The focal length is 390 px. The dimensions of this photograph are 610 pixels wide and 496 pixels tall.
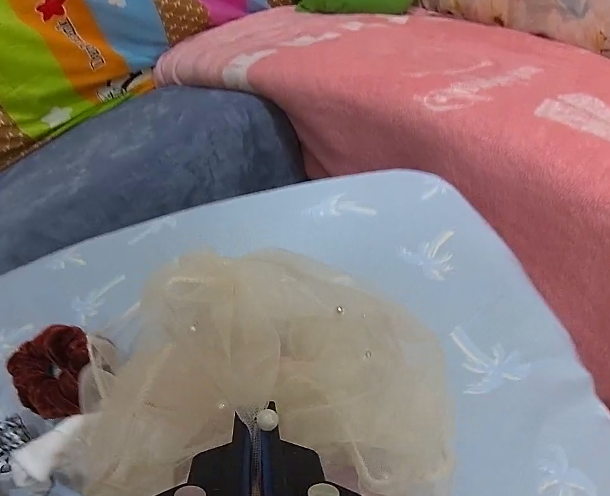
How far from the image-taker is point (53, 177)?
0.554 metres

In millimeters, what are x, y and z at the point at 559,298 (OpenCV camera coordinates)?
(242, 34, 315)

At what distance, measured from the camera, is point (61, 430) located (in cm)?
13.2

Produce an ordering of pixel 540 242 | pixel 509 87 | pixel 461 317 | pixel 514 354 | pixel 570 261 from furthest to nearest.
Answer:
pixel 509 87 → pixel 540 242 → pixel 570 261 → pixel 461 317 → pixel 514 354

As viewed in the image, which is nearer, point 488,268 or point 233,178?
point 488,268

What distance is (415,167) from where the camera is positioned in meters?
0.414

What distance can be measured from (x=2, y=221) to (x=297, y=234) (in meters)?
0.458

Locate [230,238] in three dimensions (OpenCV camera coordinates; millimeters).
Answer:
(-58, -8, 309)

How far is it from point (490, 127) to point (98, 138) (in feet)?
2.115

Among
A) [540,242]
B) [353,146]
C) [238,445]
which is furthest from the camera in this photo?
[353,146]

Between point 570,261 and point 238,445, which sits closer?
point 238,445

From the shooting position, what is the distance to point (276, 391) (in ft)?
0.416

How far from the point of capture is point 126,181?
0.516 meters

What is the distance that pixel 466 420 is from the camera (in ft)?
0.569

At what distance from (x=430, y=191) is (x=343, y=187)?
0.076 meters

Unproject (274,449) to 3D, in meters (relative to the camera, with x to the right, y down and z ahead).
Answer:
(-0.007, 0.051, 0.091)

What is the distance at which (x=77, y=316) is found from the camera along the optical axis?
0.265m

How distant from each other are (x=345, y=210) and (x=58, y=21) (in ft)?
2.428

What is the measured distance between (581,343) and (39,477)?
0.423m

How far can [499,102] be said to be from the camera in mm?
363

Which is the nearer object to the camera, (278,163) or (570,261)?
(570,261)

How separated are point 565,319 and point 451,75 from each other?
1.014 ft

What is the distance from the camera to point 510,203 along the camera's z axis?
1.081 ft
